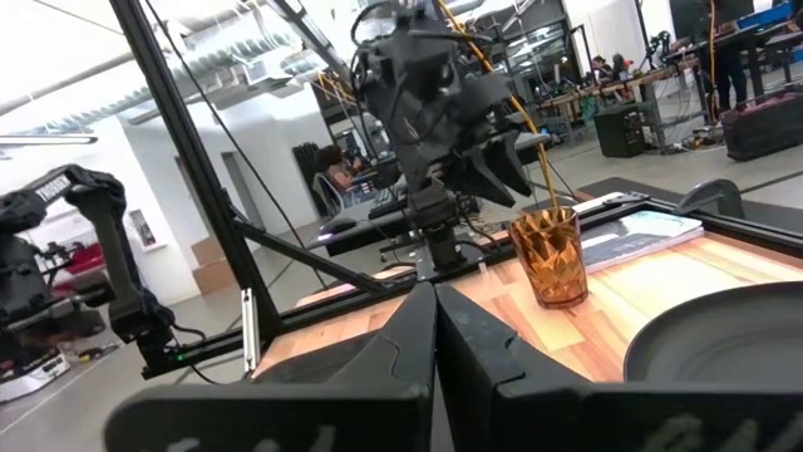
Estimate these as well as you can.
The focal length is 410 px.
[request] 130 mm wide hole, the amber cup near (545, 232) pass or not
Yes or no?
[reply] Yes
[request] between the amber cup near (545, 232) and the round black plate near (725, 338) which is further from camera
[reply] The amber cup
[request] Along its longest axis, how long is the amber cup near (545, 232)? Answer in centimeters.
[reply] About 12.5 cm
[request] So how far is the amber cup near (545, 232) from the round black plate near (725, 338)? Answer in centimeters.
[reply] About 20.0 cm
